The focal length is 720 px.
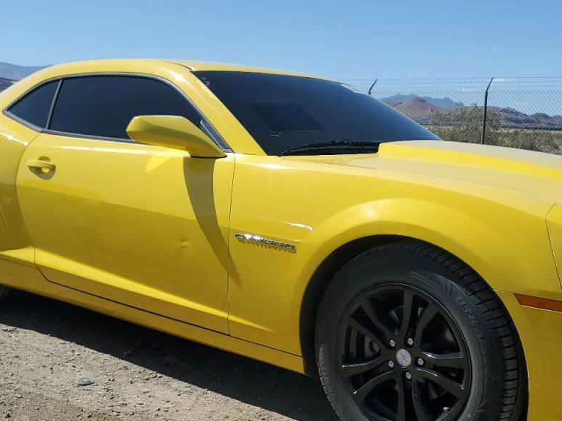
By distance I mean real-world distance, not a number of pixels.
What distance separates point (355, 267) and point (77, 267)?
157 centimetres

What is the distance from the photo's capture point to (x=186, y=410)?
3.04 meters

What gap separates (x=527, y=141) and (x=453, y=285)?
1705 cm

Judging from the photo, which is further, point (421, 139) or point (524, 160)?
point (421, 139)

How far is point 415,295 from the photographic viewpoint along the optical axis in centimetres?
246

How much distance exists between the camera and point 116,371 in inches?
137

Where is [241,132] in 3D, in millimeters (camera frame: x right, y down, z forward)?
(-167, -332, 3095)

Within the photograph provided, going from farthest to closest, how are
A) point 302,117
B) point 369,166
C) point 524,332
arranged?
point 302,117, point 369,166, point 524,332

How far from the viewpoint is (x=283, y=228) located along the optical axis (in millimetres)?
2752

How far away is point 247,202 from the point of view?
2.86 m

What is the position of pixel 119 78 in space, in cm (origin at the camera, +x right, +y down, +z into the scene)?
(-81, -66, 373)

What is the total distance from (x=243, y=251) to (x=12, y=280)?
1.72 metres

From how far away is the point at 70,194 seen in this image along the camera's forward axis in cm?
350

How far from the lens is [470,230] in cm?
230

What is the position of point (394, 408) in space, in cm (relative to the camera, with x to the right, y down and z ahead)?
(43, 75, 265)

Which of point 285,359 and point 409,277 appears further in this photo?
point 285,359

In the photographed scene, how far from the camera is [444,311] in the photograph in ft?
7.75

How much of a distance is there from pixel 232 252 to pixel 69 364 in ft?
4.07

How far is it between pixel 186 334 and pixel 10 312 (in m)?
1.75

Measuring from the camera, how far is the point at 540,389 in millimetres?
2203

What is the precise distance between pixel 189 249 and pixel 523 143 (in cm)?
1644

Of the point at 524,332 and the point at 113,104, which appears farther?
the point at 113,104

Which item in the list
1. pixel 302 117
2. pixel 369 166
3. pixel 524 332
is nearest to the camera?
pixel 524 332
